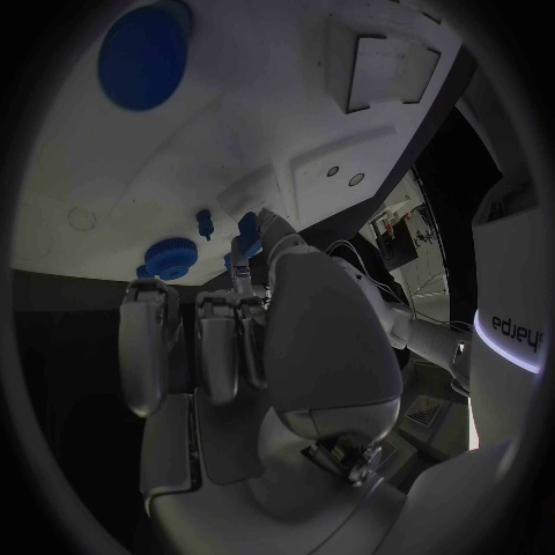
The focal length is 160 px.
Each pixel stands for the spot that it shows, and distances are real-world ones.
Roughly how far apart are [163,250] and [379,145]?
235 mm

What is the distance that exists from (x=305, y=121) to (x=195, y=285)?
298 millimetres

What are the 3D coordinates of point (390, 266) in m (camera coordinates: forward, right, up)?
(1.305, 1.181, 0.091)

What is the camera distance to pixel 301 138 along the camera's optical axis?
0.317 feet

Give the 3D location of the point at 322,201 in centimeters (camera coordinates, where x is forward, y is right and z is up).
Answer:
(18.7, 6.3, 8.0)

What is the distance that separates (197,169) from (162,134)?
3.5cm

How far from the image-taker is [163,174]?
0.234ft

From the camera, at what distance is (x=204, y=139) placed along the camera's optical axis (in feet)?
0.225

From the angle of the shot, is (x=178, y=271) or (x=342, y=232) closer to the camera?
(x=178, y=271)

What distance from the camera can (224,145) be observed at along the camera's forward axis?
0.080 metres

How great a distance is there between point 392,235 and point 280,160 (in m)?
1.631

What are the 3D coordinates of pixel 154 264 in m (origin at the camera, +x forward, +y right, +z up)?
(0.133, -0.125, 0.011)

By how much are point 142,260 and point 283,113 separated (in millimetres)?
176

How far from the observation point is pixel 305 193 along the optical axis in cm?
15.5

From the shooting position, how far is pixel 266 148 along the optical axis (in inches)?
3.78

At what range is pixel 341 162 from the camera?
0.408ft

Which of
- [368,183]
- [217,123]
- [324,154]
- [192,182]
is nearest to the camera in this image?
[217,123]

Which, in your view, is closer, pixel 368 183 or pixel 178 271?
pixel 178 271

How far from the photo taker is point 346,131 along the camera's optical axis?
0.098 m

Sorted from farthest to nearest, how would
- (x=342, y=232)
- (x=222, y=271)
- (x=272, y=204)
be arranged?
(x=342, y=232), (x=222, y=271), (x=272, y=204)

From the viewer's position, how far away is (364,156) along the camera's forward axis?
12.4 centimetres

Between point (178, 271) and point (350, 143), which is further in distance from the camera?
point (178, 271)

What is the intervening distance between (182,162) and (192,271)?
0.180 m
